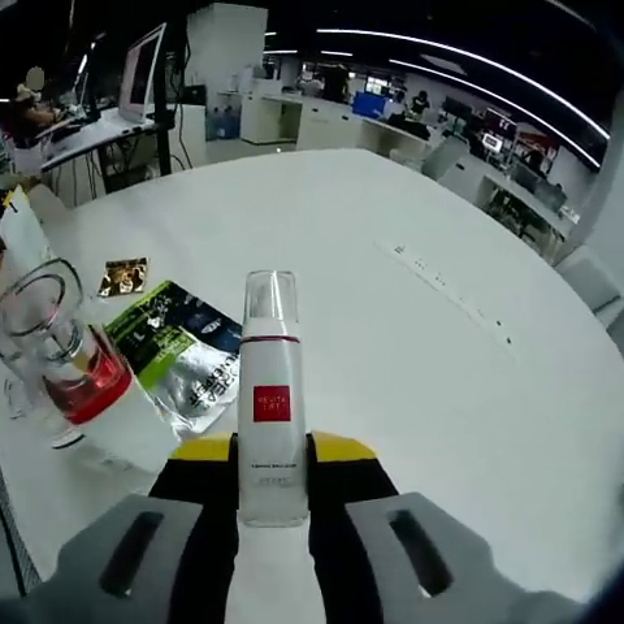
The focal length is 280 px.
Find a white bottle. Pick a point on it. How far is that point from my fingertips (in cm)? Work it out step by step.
Where the fingertips would meet: at (298, 424), depth ≈ 12.8 cm
White bottle: at (272, 416), depth ≈ 10.7 cm
Ahead = object depth - fingertip depth = 10.7 - 12.8 = -2.1 cm
Right of the fingertips ≈ -1.3 cm
Down from the fingertips ≈ -1.3 cm
Distance = √(ahead² + right² + down²) = √((-2.1)² + (-1.3)² + (-1.3)²) = 2.8 cm
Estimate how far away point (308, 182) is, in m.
0.554
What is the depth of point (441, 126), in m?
3.209
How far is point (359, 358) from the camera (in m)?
0.260
